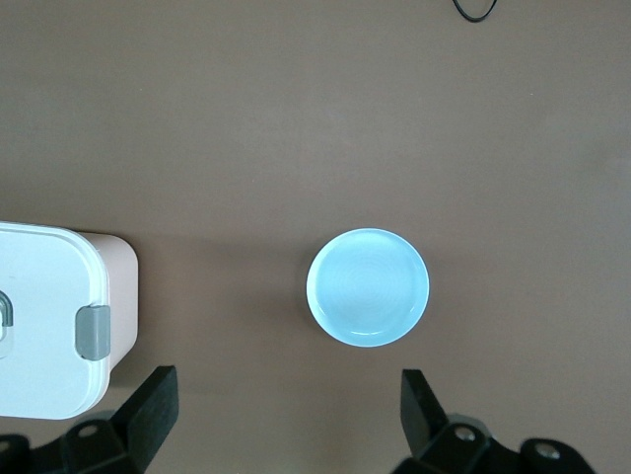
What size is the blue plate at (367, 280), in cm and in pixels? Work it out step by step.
Physical span ≈ 18.2 cm
Edge pixels: (307, 287), (428, 287)
Span in pixels = 428 - 307 = 121 px
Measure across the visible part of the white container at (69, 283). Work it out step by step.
Physical span ≈ 23.0 cm
Edge pixels: (69, 230), (69, 417)
Span in pixels = 417 - 230 = 187 px
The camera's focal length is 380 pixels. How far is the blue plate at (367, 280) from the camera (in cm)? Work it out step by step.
Distance from the camera = focal length × physical span / span in pixels = 380 × 18.2 / 121 = 57.2 cm
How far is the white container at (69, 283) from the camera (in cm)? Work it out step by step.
Distance from the camera = focal length × physical span / span in pixels = 380 × 23.0 / 187 = 46.7 cm
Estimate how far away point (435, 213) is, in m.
0.577
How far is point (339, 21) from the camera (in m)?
0.544
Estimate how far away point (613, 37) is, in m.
0.538
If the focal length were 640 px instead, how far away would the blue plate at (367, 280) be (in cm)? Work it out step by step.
Distance from the camera = focal length × physical span / span in pixels = 640 × 18.2 / 121 = 96.3 cm
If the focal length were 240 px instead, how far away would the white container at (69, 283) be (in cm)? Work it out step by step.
Distance from the camera = focal length × physical span / span in pixels = 240 × 23.0 / 187 = 29.5 cm
